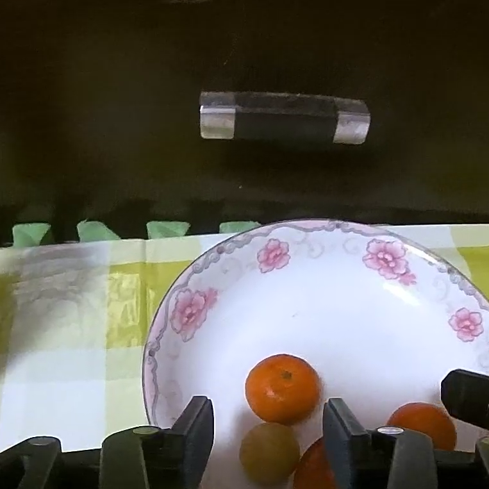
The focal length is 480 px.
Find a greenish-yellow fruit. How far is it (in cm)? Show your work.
Location: (269, 452)
Edges: (263, 486), (274, 423)
Size in pixels = √((274 − 263)² + (486 − 423)²) = 64 px
True size ≈ 2.7 cm
Depth = focal length × true size / size in pixels = 480 × 2.7 / 64 = 20.2 cm
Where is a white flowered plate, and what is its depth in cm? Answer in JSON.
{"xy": [170, 307], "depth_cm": 22.2}
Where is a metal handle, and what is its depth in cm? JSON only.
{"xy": [282, 118], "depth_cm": 23.8}
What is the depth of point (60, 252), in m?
0.276
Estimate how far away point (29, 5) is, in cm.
18.5
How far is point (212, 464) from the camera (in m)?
0.192
